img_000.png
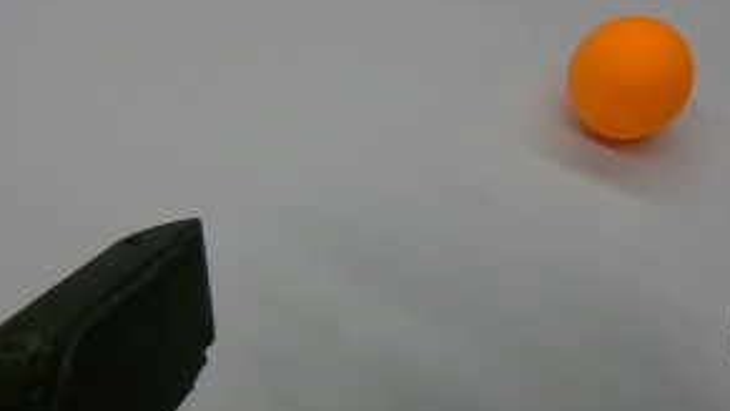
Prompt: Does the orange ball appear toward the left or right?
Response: right

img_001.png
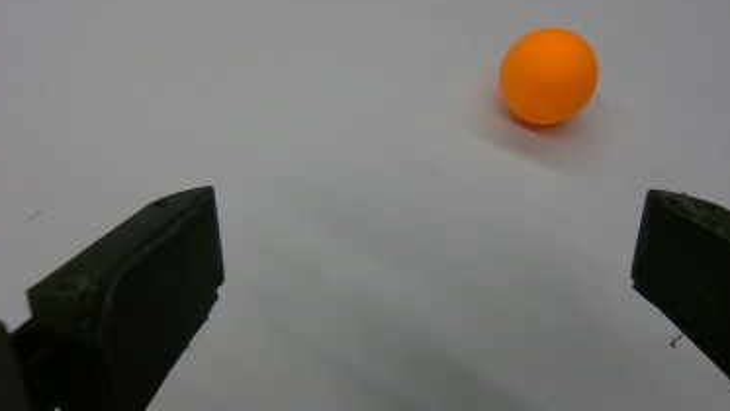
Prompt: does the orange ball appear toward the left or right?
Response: right

